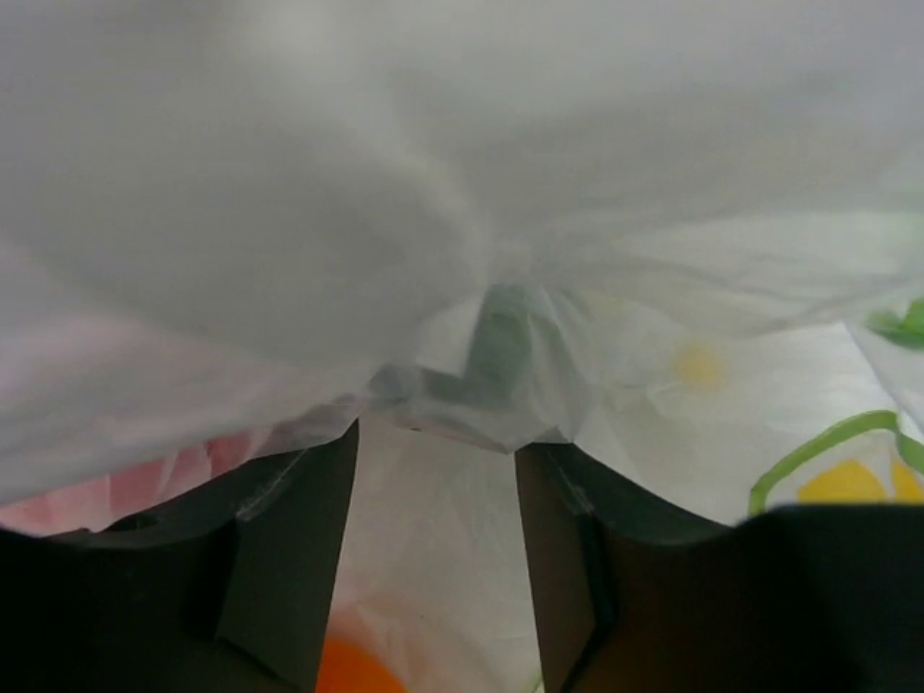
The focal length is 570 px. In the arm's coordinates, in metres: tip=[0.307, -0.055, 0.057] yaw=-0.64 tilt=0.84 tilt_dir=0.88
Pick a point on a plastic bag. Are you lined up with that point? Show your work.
Plastic bag: pixel (433, 173)
Spot straight below the gripper: (433, 400)
Error right in the image: about 0.000 m
Error up in the image: about 0.075 m
Image right, in the arm's axes = (cos(yaw), sin(yaw)) = (cos(-0.64), sin(-0.64)) = (0.802, -0.597)
Image up, in the arm's axes = (-sin(yaw), cos(yaw)) = (0.597, 0.802)
Move = error right * image right + error up * image up = 0.000 * (0.802, -0.597) + 0.075 * (0.597, 0.802) = (0.045, 0.060) m
Target = tip + move = (0.307, -0.055) + (0.045, 0.060) = (0.352, 0.005) m
Distance to move = sqrt(0.045^2 + 0.060^2) = 0.075 m
Lined up (within 0.02 m)? 0.075 >= 0.02, so no
